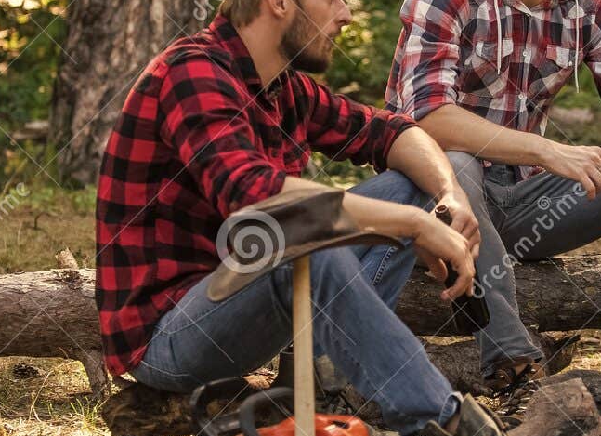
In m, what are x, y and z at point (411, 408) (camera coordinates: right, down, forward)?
(0.26, 0.45, 3.71)

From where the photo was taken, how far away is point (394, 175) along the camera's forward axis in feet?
14.4

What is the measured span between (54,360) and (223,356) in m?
1.66

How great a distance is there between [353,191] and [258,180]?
77cm

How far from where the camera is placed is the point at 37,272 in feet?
16.5

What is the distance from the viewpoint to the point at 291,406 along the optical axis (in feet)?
12.9

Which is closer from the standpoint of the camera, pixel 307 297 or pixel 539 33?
pixel 307 297

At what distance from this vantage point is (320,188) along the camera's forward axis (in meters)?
3.40

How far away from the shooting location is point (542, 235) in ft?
16.0

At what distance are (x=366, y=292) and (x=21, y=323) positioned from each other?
160 centimetres

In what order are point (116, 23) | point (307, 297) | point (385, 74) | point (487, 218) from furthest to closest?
point (385, 74) > point (116, 23) > point (487, 218) > point (307, 297)

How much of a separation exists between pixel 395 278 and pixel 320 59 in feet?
2.52

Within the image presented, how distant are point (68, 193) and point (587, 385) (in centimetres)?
408

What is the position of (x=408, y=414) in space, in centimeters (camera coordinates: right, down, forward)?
(26, 46, 372)

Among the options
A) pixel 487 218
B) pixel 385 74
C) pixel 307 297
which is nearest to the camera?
pixel 307 297

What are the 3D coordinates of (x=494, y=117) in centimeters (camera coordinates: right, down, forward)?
(62, -32, 497)

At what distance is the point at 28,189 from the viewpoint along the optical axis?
8099mm

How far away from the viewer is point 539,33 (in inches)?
195

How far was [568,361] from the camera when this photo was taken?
504 centimetres

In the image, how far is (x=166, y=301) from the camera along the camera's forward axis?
3989mm

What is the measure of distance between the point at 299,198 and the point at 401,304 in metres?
1.58

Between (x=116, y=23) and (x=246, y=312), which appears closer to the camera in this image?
(x=246, y=312)

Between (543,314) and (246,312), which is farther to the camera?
(543,314)
